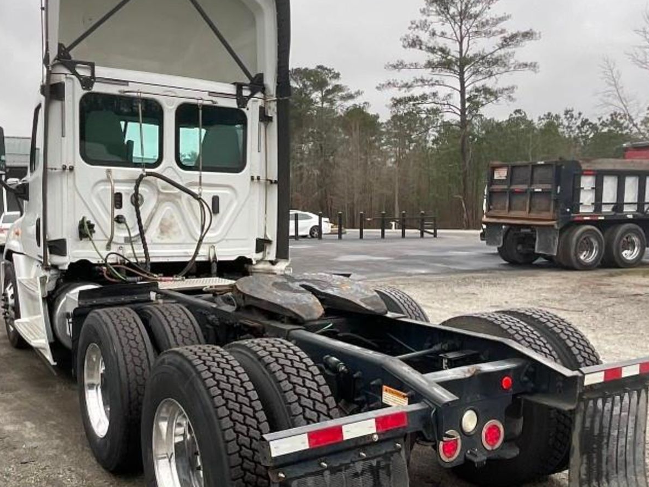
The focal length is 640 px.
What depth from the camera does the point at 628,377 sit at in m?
2.85

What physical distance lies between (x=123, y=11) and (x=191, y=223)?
1782 millimetres

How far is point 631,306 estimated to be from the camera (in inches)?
397

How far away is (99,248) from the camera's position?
5.00m

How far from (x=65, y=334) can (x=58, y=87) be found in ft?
6.29

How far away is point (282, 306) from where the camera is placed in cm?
349

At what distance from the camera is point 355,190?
4710 cm

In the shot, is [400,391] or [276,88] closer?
[400,391]

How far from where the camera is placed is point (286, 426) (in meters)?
2.45

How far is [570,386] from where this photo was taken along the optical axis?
273 centimetres

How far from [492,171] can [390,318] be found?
46.3 ft

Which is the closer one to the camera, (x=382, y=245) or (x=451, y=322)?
(x=451, y=322)

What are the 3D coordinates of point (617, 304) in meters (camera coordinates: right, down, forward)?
(4.45, 0.95, 10.32)

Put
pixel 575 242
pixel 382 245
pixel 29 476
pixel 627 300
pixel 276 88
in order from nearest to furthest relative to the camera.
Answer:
pixel 29 476
pixel 276 88
pixel 627 300
pixel 575 242
pixel 382 245

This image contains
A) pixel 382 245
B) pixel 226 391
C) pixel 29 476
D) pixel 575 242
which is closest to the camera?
pixel 226 391

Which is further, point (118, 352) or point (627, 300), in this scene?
point (627, 300)

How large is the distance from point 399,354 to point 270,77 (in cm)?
293

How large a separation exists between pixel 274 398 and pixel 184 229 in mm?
3164

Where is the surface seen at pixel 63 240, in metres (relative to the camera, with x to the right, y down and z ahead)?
(-2.03, -0.03, 4.79)

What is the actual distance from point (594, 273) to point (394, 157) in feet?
109

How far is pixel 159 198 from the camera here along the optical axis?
5.28m

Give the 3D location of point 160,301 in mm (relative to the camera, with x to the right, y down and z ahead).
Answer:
(-1181, 412, 4479)

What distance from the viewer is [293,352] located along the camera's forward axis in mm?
2736
